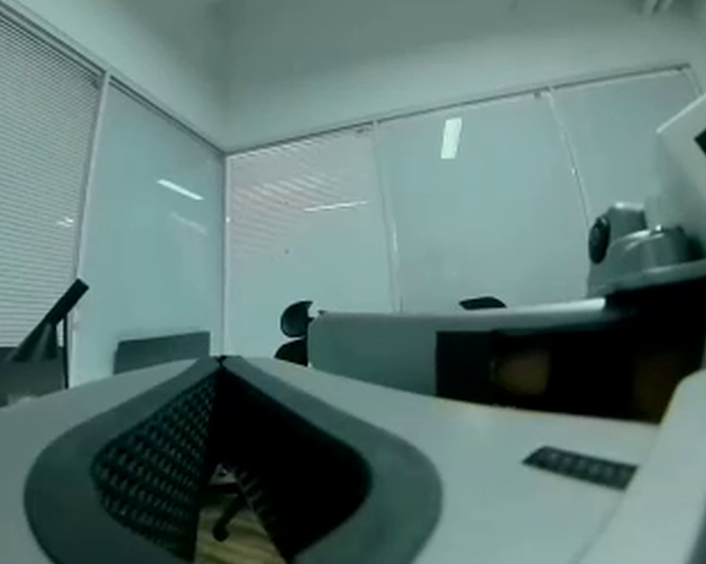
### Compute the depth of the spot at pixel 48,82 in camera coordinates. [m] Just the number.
0.845

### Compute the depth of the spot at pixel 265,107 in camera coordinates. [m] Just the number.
2.230

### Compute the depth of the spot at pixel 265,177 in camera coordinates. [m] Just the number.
2.272

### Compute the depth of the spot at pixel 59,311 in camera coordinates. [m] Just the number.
0.698

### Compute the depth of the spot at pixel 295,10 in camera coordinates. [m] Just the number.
2.159

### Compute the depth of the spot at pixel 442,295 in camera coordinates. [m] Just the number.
2.139

